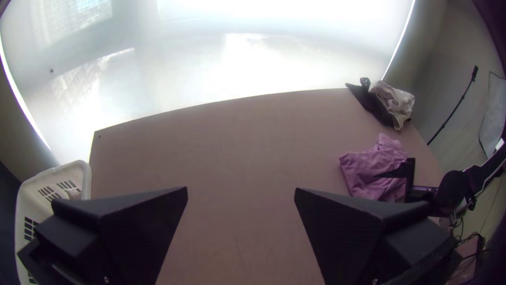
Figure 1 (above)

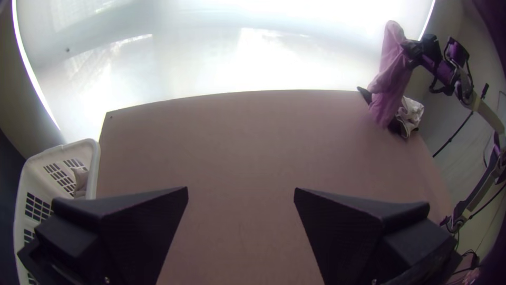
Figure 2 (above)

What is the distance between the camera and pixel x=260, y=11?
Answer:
~42.5 cm
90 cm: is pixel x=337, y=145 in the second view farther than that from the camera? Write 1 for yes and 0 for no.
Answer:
0
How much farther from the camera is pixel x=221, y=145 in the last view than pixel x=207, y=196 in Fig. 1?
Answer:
6.3 cm
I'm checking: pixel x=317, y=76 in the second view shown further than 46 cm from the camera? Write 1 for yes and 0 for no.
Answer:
1
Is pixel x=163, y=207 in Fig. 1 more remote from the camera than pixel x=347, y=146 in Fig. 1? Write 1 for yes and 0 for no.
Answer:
0
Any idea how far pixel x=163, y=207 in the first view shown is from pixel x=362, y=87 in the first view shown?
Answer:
~83.4 cm
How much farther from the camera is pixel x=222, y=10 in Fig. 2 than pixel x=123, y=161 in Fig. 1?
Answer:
6.3 cm
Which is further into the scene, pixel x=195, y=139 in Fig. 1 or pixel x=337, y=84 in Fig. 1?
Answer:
Pixel x=337, y=84 in Fig. 1
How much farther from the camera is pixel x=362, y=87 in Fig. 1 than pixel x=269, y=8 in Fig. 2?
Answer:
20.7 cm
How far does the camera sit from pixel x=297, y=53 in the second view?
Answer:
~57.2 cm
